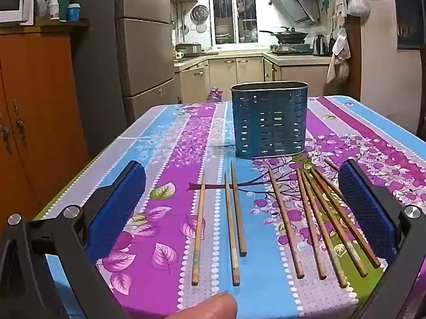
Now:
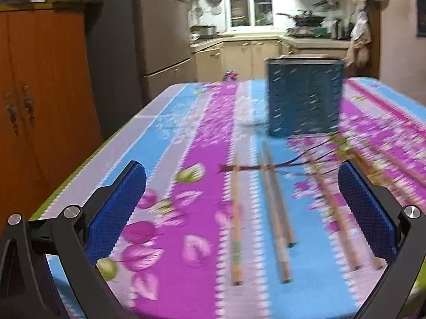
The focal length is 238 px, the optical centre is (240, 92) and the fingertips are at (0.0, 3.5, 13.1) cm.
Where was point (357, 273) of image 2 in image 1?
[301, 281]
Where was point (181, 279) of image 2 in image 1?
[150, 279]
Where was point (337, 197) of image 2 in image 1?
[293, 212]
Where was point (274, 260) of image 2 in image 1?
[229, 266]
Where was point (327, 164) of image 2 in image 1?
[286, 183]
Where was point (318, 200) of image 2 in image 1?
[274, 215]
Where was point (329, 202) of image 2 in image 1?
[283, 217]
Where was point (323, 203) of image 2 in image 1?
[278, 219]
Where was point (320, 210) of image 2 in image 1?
[275, 224]
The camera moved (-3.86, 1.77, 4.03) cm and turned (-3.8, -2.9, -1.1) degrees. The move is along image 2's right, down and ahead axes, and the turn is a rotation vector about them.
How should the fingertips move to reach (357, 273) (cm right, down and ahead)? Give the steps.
Match in image 1: (301, 281)
Lens distortion: too large to triangulate
Depth ≈ 15.1 cm
Right of the camera ≈ 10.8 cm
Down from the camera ≈ 16.7 cm
From the fingertips = (right, down, depth) - fingertips = (10.8, 16.7, 15.1) - (0.0, 3.5, 13.1) = (10.8, 13.2, 2.0) cm
Between the fingers? no
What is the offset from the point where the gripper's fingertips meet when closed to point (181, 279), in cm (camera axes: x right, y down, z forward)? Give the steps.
Match in image 1: (150, 279)
Lens distortion: too large to triangulate
Depth ≈ 16.3 cm
Right of the camera ≈ -5.4 cm
Down from the camera ≈ 17.2 cm
From the fingertips = (right, down, depth) - fingertips = (-5.4, 17.2, 16.3) - (0.0, 3.5, 13.1) = (-5.4, 13.7, 3.2) cm
Between the fingers? no
